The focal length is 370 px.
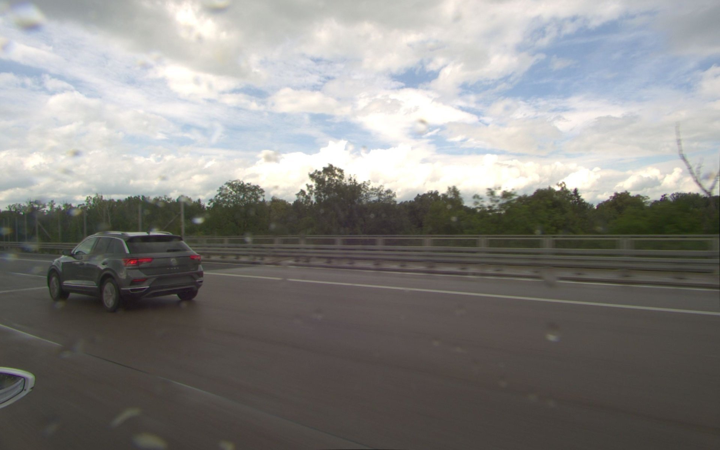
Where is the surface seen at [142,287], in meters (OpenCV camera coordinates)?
(-3.95, 0.97, 6.66)

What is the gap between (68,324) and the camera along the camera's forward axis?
237 inches

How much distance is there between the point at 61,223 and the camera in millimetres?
39730

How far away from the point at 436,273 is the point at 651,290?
6.54 metres

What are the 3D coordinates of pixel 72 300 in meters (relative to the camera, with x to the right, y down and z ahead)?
(-6.44, 1.47, 8.23)

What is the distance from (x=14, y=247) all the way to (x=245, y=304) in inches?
2025

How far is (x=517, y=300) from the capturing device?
8.47 m

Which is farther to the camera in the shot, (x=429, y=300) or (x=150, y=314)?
(x=429, y=300)

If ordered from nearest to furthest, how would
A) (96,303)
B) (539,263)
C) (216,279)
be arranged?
(216,279) < (96,303) < (539,263)

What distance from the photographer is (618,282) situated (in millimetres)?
11418

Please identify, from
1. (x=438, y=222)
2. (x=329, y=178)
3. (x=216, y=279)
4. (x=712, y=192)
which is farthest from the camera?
(x=329, y=178)

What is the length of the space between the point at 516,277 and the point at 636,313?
5534 mm

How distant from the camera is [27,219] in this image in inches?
1834

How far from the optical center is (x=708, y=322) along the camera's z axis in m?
6.34

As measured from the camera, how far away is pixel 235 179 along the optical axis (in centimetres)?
7281

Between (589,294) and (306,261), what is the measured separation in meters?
12.7

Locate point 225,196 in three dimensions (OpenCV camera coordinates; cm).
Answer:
(-2699, -677, 7343)

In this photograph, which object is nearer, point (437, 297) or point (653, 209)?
point (437, 297)

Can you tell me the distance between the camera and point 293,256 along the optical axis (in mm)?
20681

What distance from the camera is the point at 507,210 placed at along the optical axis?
1519 inches

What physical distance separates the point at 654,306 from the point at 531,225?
30.3 m

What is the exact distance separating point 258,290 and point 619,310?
8.33 metres
